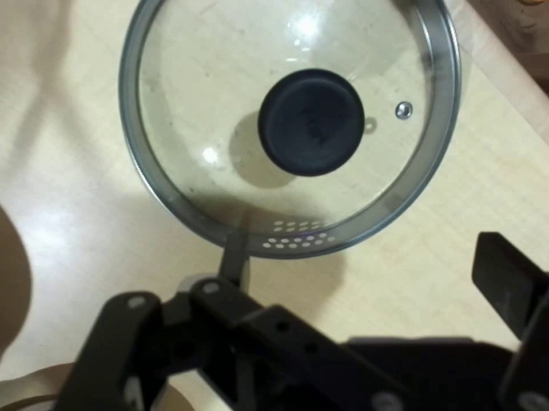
From the camera, how far is the point at (454, 75)? (Unit: metres) approximately 0.266 metres
How far back from the lens is the lid at pixel (311, 123)? (Unit: metres) approximately 0.205 metres
